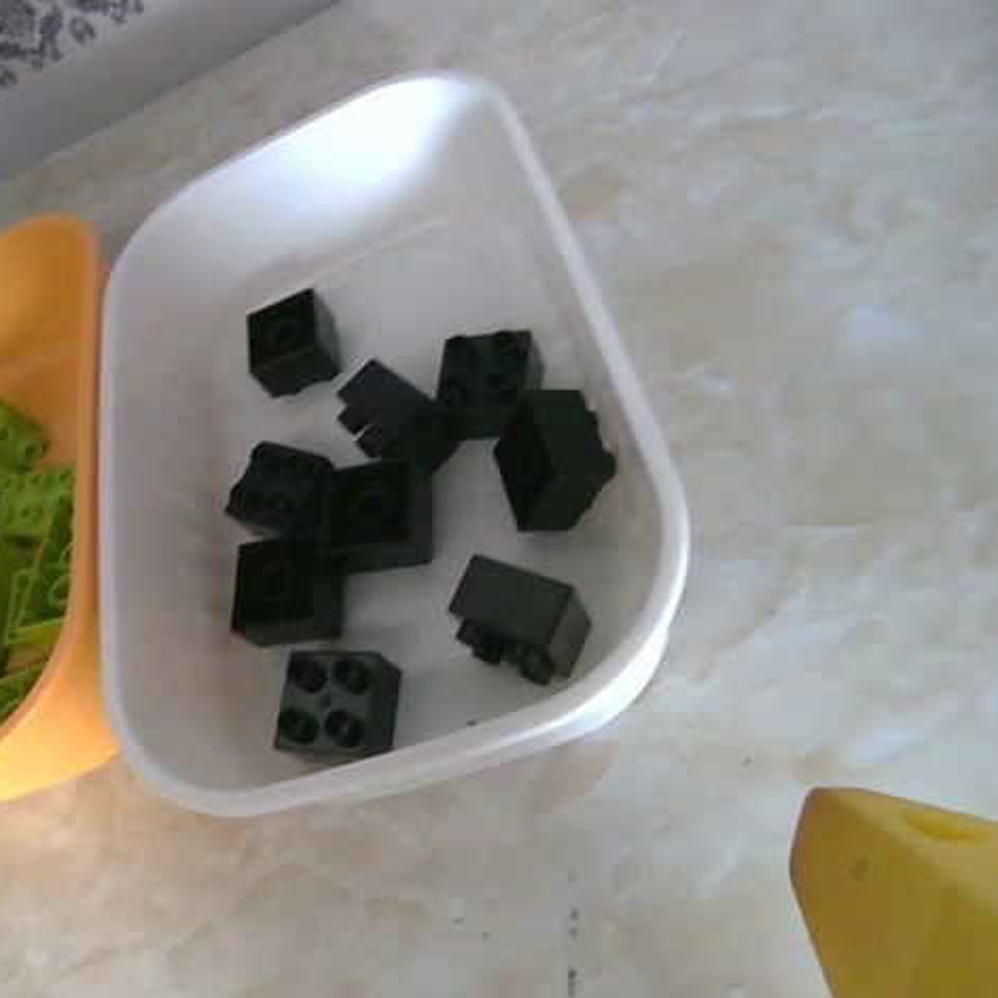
**Question:** Before approaching the white tray at <407, 202>, how far must I move horizontally and vertically to be lined up, in centimetres?
**Answer:** 1.1 centimetres right, 4.1 centimetres up

**Question:** Teleop check — nudging the hand 82 centimetres forward, would it still be short of the orange tray at <7, 316>?
**Answer:** no

**Question:** would 62 centimetres of forward travel leave the gripper short of the white tray at <407, 202>
**Answer:** no

**Question:** How far do the fingertips need to slide left or right to match up with the orange tray at <7, 316>, in centimetres?
**Answer:** 18.0 centimetres left

